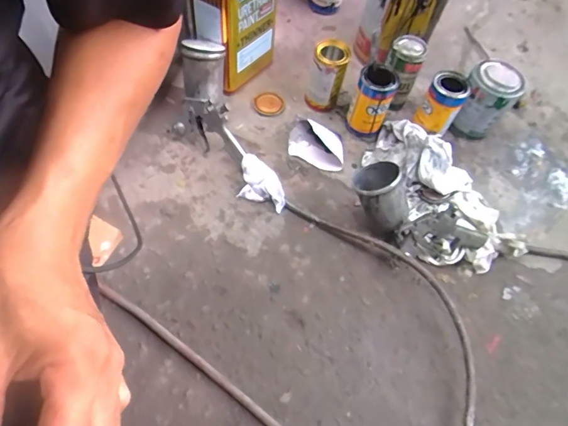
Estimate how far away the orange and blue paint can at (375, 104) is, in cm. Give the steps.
Edges: (383, 66), (360, 136)
Real span ~ 14.9 cm
Span in the image = sqrt((383 - 360)**2 + (136 - 66)**2) = 74 px
Focal length ~ 410 px
Depth = focal length * real span / span in the image = 410 * 14.9 / 74 = 82.6 cm
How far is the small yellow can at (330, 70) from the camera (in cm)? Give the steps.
Edges: (337, 39), (314, 109)
Real span ~ 15.2 cm
Span in the image = sqrt((337 - 314)**2 + (109 - 39)**2) = 74 px
Depth = focal length * real span / span in the image = 410 * 15.2 / 74 = 84.2 cm
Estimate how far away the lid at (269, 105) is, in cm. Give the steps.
Edges: (252, 104), (285, 104)
Real span ~ 6.9 cm
Span in the image = 285 - 252 = 33 px
Depth = focal length * real span / span in the image = 410 * 6.9 / 33 = 85.7 cm
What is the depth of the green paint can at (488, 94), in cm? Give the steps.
Edges: (512, 66), (454, 129)
Real span ~ 17.6 cm
Span in the image = sqrt((512 - 454)**2 + (129 - 66)**2) = 86 px
Depth = focal length * real span / span in the image = 410 * 17.6 / 86 = 83.9 cm
